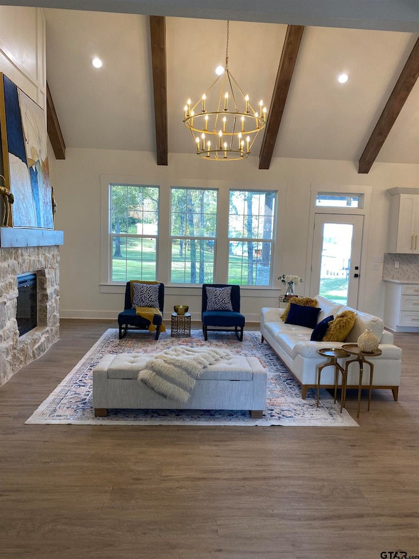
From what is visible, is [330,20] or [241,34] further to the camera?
[241,34]

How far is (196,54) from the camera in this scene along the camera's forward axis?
559 cm

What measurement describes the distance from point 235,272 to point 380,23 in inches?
210

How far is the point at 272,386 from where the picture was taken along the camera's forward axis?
4.11 metres

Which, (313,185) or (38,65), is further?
(313,185)

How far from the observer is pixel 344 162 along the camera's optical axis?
719cm

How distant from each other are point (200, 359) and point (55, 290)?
3.07m

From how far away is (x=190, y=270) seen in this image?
7305mm

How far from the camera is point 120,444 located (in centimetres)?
291

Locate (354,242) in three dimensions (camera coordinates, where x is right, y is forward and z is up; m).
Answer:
(2.72, 7.33, 0.70)

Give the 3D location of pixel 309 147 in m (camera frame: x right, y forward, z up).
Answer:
(1.79, 6.95, 2.34)

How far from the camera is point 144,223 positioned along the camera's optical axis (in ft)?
23.6

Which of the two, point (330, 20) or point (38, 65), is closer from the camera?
point (330, 20)

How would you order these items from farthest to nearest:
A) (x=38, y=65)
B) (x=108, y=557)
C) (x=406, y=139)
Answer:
1. (x=406, y=139)
2. (x=38, y=65)
3. (x=108, y=557)

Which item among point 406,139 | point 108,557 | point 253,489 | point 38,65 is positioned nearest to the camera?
point 108,557

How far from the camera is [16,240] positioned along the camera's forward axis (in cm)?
402

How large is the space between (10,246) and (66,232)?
323cm

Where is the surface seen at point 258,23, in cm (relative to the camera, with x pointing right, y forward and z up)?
(68, 540, 353)

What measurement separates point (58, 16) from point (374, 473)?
6231 millimetres

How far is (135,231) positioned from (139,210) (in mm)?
390

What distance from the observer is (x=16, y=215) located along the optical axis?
4.13 meters

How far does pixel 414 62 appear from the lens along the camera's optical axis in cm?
547

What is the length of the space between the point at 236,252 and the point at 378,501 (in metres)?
5.32
